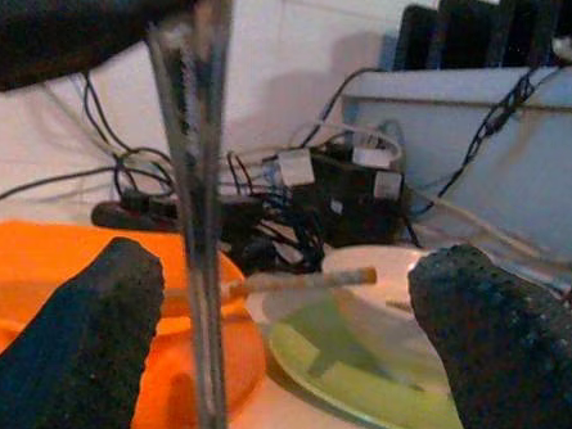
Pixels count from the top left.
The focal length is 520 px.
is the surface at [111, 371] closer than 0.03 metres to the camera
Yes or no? No.
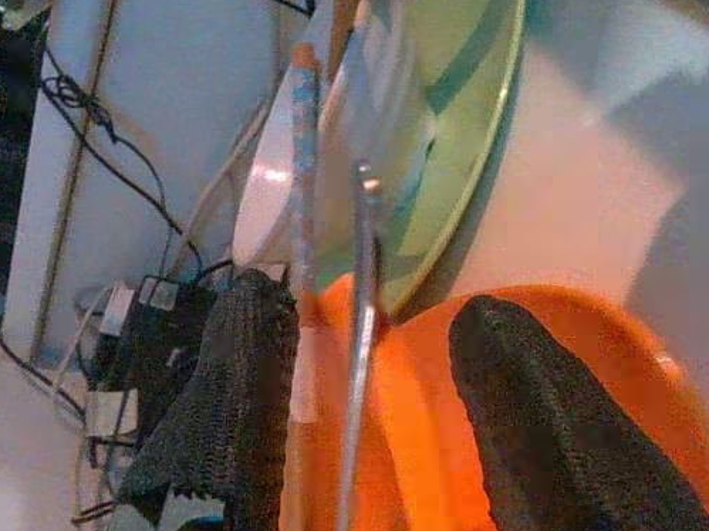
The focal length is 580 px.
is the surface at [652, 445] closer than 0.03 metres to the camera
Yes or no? No.
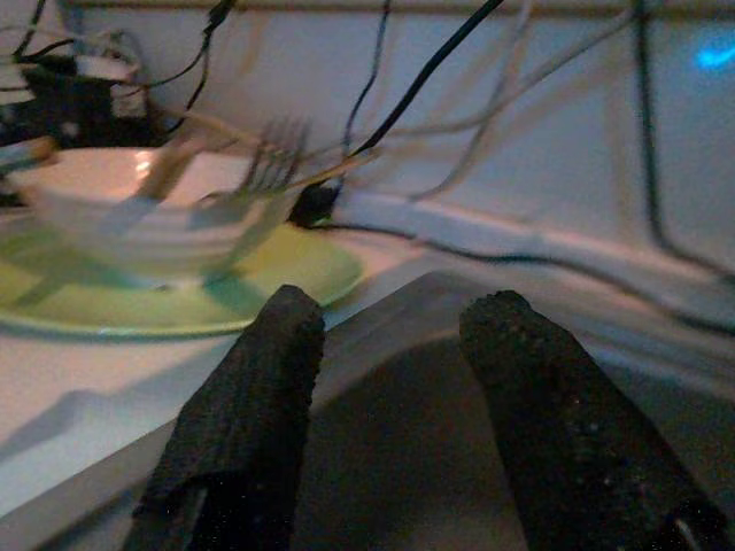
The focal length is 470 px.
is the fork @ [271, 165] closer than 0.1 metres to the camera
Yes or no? No.
